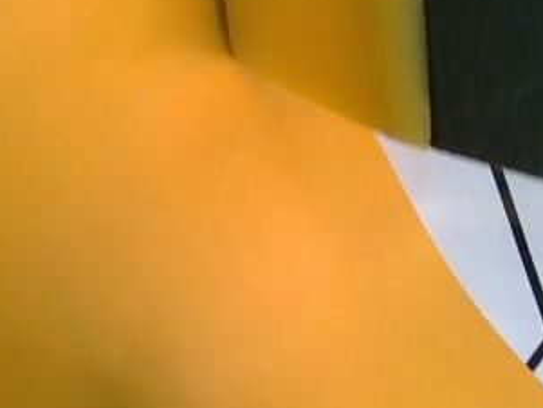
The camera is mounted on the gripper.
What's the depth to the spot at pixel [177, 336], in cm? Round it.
Around 10 cm.
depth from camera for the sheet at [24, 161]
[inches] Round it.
Around 3 in.
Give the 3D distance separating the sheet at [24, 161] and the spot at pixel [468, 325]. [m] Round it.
Around 0.10 m.
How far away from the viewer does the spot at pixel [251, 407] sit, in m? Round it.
Around 0.11 m.
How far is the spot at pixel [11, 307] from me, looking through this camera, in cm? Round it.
Around 9 cm.
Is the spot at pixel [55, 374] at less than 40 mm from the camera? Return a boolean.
False
